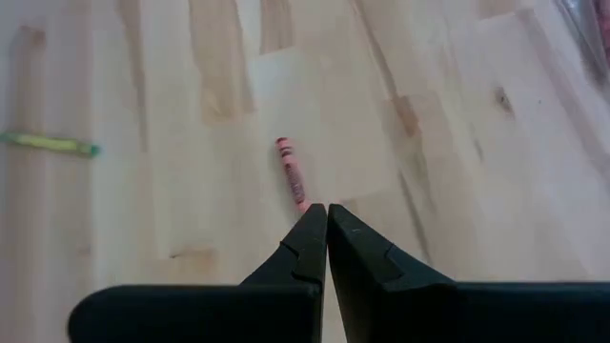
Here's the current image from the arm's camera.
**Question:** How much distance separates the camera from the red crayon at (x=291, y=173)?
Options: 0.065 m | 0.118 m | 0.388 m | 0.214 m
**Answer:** 0.214 m

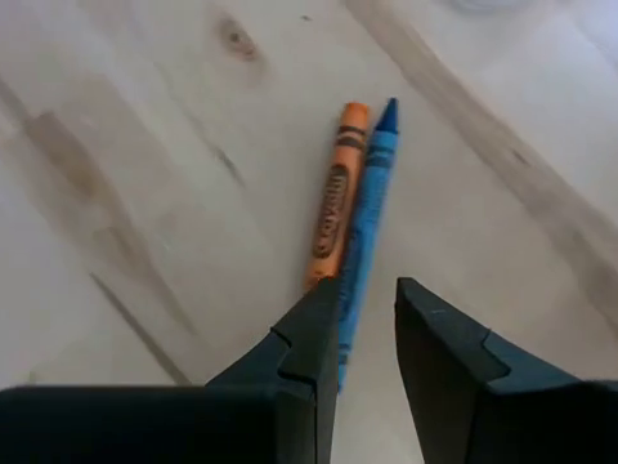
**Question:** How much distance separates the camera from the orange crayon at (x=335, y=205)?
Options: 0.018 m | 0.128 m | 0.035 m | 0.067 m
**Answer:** 0.128 m

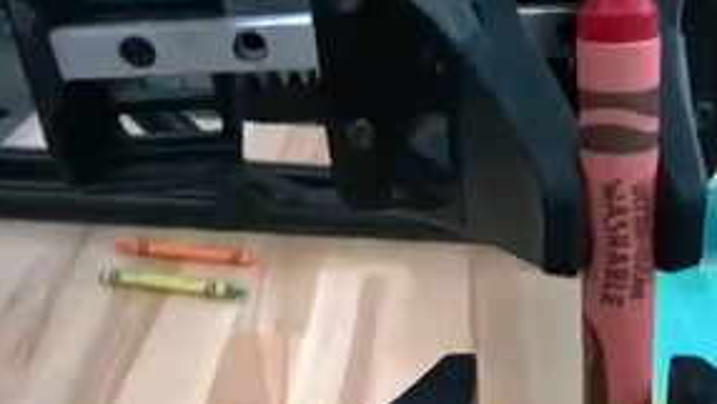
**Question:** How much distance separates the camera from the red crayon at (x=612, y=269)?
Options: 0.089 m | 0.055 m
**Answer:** 0.089 m

